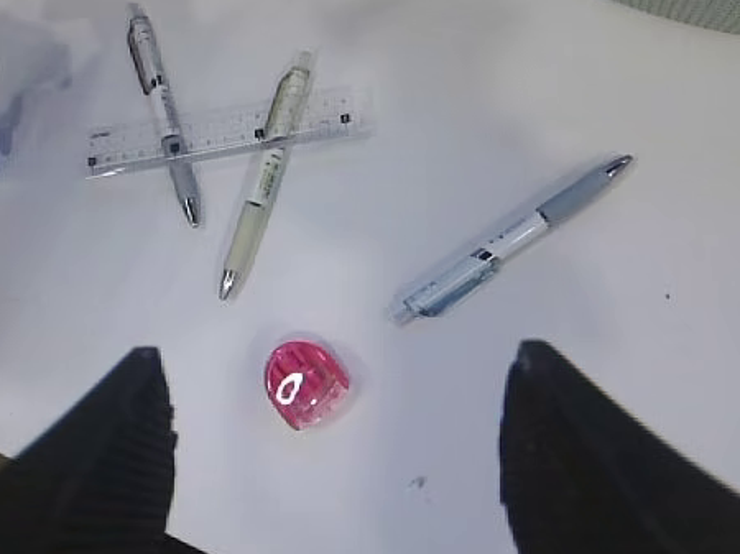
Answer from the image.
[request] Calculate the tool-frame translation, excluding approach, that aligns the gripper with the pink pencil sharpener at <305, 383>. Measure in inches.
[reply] Go 0.4in left and 7.1in down.
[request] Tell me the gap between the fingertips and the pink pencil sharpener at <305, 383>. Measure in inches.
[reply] 11.5in in a straight line.
